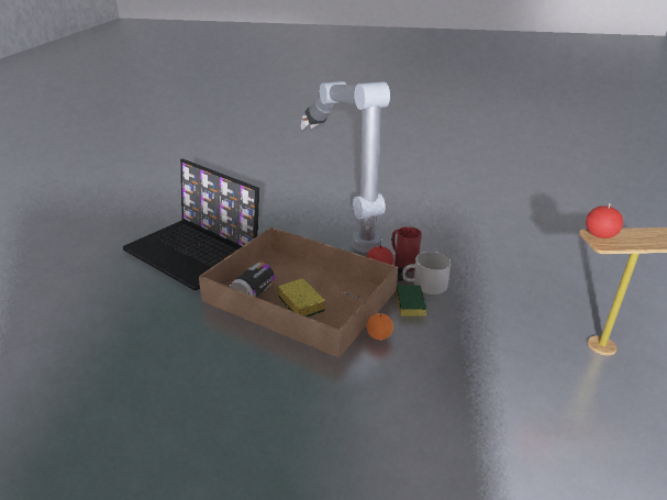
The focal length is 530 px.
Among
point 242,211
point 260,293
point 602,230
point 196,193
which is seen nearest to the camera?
point 602,230

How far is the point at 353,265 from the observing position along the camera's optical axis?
4.712 feet

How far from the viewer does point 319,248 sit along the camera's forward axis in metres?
1.473

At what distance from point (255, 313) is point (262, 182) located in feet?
2.709

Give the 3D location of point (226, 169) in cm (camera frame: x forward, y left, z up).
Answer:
(208.5, 41.6, 31.3)

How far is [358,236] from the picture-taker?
1.579 meters

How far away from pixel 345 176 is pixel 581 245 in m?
0.872

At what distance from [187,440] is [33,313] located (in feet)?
1.919

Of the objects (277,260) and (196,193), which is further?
(196,193)

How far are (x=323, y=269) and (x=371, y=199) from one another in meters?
0.239

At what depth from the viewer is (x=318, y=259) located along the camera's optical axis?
58.80 inches

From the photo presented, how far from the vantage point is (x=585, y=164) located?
220.7cm

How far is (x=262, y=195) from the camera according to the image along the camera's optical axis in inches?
74.57

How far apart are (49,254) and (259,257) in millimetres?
599

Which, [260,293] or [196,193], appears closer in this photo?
[260,293]

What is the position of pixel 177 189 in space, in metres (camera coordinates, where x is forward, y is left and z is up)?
(1.920, 0.560, 0.217)

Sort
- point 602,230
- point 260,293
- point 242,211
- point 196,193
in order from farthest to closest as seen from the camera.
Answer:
point 196,193
point 242,211
point 260,293
point 602,230

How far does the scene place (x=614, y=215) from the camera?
3.414ft

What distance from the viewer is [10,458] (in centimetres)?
95.0

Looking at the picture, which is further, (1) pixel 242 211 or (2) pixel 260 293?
(1) pixel 242 211

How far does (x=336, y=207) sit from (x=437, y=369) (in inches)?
31.84

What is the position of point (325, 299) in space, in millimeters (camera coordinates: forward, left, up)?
(1364, 20, -126)

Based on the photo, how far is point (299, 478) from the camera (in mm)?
924
